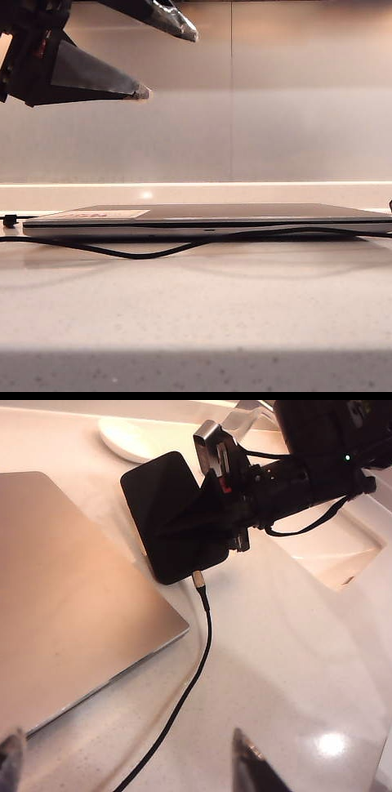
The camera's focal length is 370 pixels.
### Which way should I jog the tool to line it up with the black phone at [166, 507], left or right?
A: right
B: left
A

### How deep is the black phone at [166, 507] relative to the fingertips, in the gripper's pointing direction?
A: 323 mm
B: 490 mm
A

